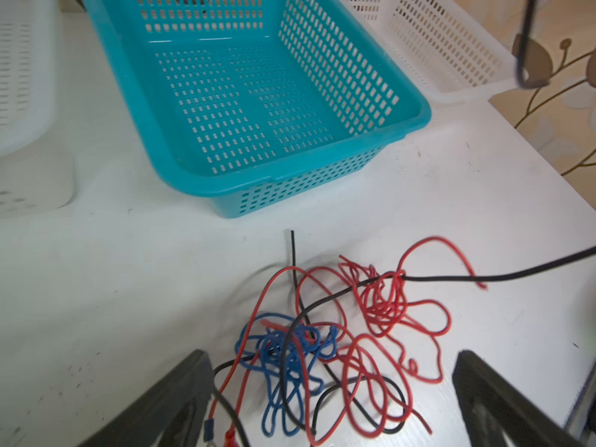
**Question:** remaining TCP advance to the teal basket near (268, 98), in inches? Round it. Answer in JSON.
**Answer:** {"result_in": 13}

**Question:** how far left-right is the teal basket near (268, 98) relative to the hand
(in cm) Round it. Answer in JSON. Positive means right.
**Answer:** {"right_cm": -9}

